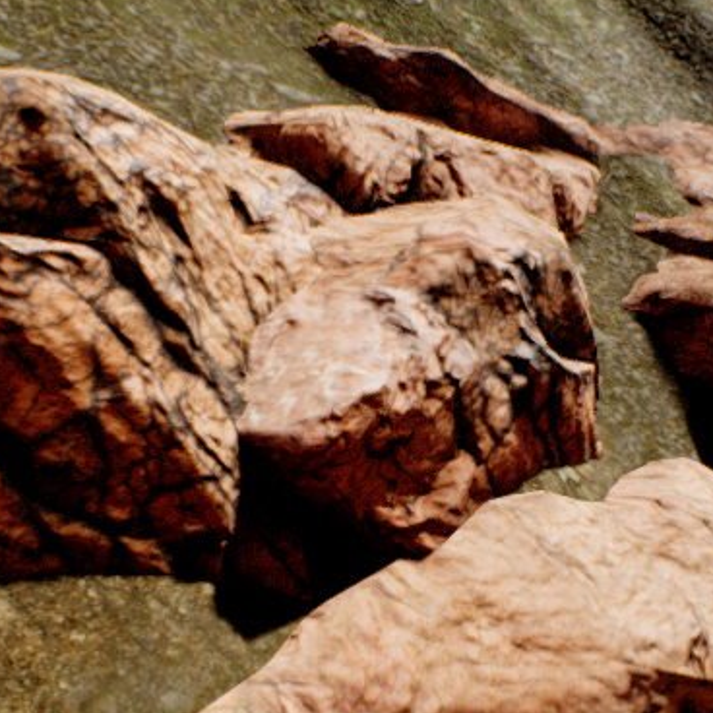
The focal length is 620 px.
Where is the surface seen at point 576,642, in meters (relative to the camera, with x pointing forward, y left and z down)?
(16.29, -6.31, 8.21)

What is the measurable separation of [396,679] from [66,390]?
1072 centimetres

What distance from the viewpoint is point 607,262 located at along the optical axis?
3445 centimetres

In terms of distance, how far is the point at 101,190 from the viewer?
1693 centimetres

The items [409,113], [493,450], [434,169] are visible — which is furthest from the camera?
[409,113]

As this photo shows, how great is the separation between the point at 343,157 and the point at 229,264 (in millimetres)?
9280

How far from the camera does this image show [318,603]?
17.1 m

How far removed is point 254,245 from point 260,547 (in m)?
10.3

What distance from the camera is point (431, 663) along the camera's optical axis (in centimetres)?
1514

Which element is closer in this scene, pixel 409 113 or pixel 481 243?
pixel 481 243

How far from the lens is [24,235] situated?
16199 millimetres

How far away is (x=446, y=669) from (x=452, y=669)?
0.16 meters

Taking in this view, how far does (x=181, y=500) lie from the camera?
637 inches

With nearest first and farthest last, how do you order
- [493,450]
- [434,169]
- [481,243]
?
[493,450]
[481,243]
[434,169]

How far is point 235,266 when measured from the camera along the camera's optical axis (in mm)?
20701

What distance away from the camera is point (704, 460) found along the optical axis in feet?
87.8

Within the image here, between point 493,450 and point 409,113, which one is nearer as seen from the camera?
point 493,450

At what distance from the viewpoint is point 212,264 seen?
64.5ft

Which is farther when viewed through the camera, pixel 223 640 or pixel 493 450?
pixel 493 450

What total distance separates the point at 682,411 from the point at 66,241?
2626cm

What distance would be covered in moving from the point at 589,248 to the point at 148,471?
27.7m

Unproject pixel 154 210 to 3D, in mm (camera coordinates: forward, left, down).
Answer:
(18251, 5408, -3790)

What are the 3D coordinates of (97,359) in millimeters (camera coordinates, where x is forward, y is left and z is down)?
(15626, 6124, 208)
